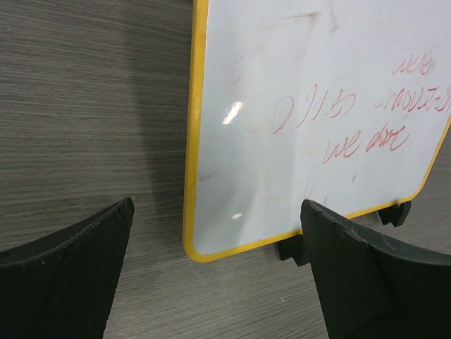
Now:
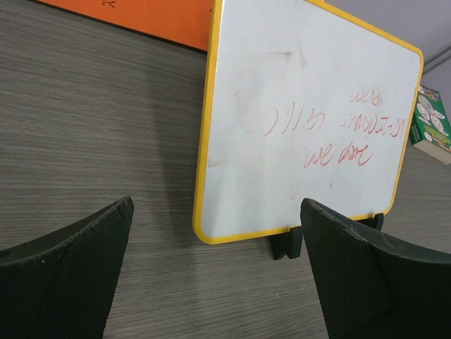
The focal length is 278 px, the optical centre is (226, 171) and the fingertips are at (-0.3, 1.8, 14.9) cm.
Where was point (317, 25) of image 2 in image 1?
out of view
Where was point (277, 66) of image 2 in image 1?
[296, 36]
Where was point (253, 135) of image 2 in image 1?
[259, 134]
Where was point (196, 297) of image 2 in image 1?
[191, 313]
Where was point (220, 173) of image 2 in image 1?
[216, 185]
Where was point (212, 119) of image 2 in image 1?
[202, 122]
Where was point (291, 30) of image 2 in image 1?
out of view
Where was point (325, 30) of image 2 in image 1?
out of view
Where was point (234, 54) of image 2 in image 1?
[233, 24]
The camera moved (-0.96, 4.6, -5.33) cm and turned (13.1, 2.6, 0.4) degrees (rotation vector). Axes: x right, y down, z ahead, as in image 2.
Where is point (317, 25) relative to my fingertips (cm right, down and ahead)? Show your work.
Same point in image 1: out of view, so can't triangulate
Estimated depth ≈ 23.9 cm
Right of the camera ≈ 8.0 cm
Down from the camera ≈ -12.6 cm
Offset = (right, down, depth) − fingertips = (8.0, -12.6, 23.9) − (-0.3, 1.8, 14.9) = (8.3, -14.4, 9.0) cm
Between the fingers? no
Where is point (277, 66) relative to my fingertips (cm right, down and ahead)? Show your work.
Same point in image 1: (296, 36)
Lens distortion: small
With the camera's turn undone = (296, 36) rotated by (-13.1, -2.6, -0.4) degrees = (277, 108)
Parallax in y = 108 − 66 = 42 px
Pixels from centre = 108 − 171 = -63 px
Depth = (focal length × move down − pixels from centre × move ahead) ÷ parallax = (278 × 4.6 − (-63) × (-5.33)) ÷ 42 = (1278.8 − 335.79) ÷ 42 = 943.01 ÷ 42 = 22.5 cm
Right of the camera = (x − centre x) × depth ÷ focal length = (277 − 226) × 22.5 ÷ 278 = 4.1 cm
Down from the camera = (y − centre y) × depth ÷ focal length = (66 − 171) × 22.5 ÷ 278 = -8.5 cm
Offset = (right, down, depth) − fingertips = (4.1, -8.5, 22.5) − (-0.3, 1.8, 14.9) = (4.4, -10.3, 7.6) cm
Between the fingers? no
